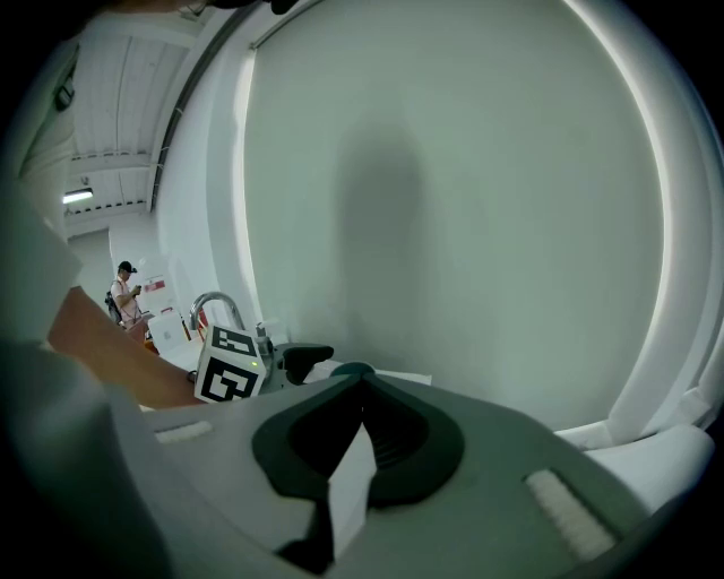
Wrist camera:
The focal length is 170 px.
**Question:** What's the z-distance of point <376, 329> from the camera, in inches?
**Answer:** It's about 19.7 inches away.

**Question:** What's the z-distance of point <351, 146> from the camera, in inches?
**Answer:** It's about 15.1 inches away.

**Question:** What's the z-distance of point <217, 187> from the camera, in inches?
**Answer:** It's about 20.8 inches away.

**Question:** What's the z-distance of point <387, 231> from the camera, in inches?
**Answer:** It's about 16.1 inches away.

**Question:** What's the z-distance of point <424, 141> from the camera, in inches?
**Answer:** It's about 12.3 inches away.

